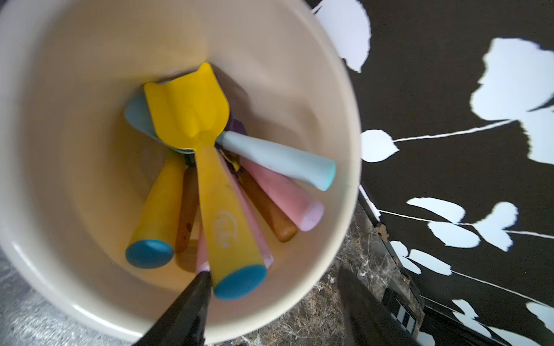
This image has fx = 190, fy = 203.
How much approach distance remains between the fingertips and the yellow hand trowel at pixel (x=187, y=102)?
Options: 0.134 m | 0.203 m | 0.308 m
0.134 m
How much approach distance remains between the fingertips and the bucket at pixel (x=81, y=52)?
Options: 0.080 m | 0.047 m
0.047 m
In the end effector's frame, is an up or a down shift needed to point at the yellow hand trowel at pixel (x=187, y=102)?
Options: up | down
up
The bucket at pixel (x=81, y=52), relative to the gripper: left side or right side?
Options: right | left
left
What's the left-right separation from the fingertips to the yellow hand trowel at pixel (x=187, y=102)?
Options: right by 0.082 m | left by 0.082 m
left by 0.082 m
